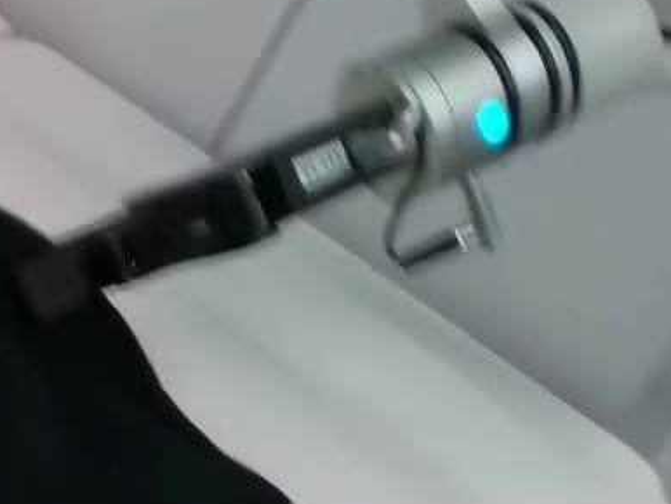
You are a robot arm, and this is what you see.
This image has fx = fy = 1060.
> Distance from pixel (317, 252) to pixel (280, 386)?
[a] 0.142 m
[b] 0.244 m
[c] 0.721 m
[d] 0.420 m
b
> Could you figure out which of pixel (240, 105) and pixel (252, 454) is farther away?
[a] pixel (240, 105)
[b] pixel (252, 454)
a
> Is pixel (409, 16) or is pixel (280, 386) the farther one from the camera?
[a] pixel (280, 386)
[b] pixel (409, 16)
b
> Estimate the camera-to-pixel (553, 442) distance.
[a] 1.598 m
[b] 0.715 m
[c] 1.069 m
b
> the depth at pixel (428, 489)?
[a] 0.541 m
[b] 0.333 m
a
